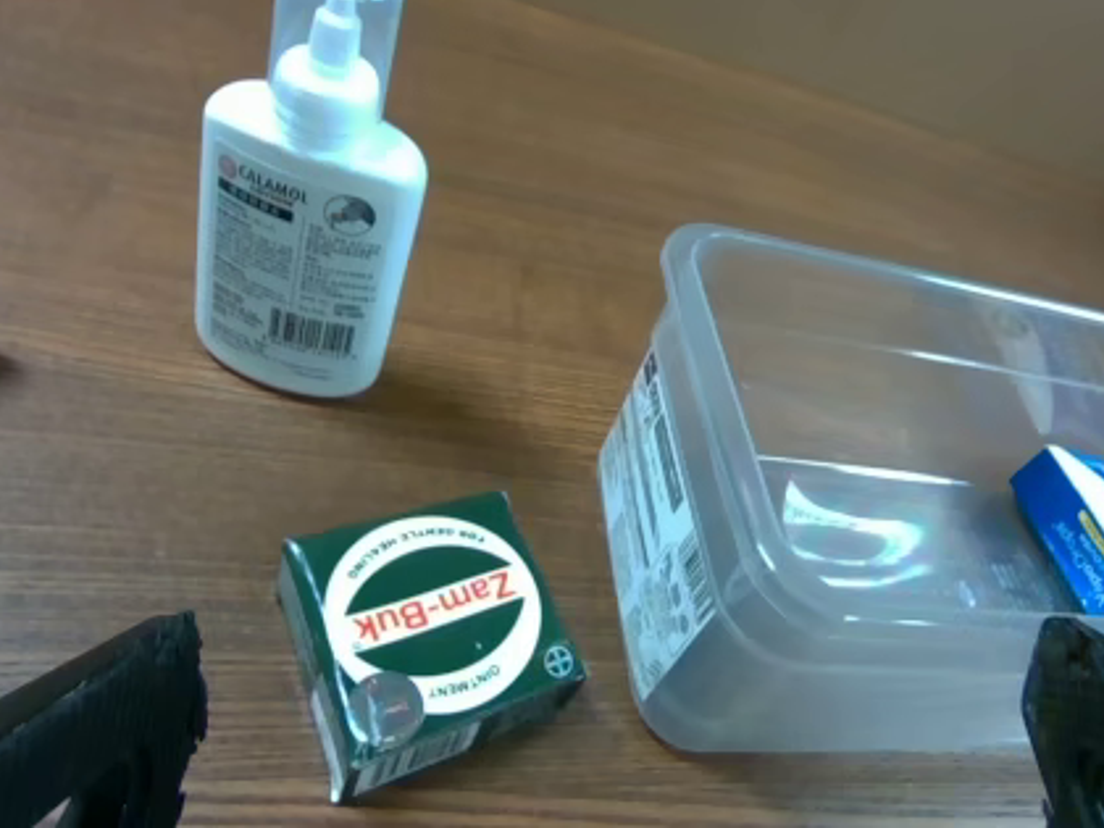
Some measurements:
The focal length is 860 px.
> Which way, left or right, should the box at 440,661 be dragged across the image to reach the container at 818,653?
right
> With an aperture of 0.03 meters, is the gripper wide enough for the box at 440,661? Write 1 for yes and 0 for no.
0
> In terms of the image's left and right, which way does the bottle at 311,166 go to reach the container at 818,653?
right
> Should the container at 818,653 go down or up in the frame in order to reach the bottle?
up
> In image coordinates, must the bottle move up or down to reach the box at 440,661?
down
